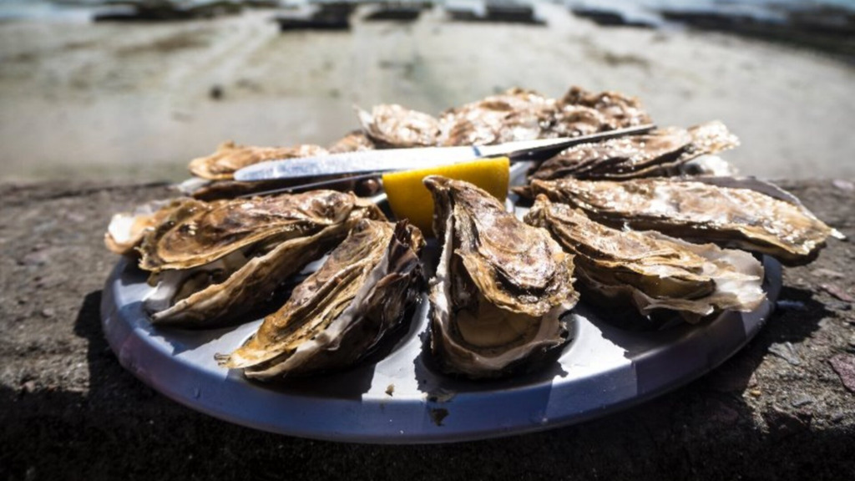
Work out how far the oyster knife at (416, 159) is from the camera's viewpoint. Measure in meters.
around 0.340 m
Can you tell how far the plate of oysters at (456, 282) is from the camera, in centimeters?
around 25.7 cm
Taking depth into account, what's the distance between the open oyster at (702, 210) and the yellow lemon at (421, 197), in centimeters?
around 12.3 cm
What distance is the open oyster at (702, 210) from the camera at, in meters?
around 0.305 m
